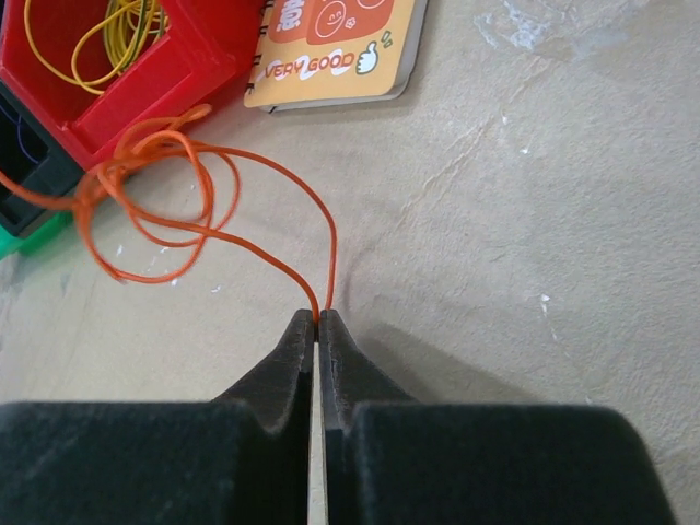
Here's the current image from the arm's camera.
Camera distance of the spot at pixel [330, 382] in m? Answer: Roughly 0.089 metres
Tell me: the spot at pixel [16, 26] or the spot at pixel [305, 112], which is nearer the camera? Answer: The spot at pixel [305, 112]
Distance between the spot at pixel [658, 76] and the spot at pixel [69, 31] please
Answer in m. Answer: Roughly 0.279 metres
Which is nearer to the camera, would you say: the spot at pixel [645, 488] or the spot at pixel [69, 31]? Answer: The spot at pixel [645, 488]
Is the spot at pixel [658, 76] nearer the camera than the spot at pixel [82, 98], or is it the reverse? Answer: The spot at pixel [658, 76]
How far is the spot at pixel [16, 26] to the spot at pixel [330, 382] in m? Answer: Roughly 0.261 metres
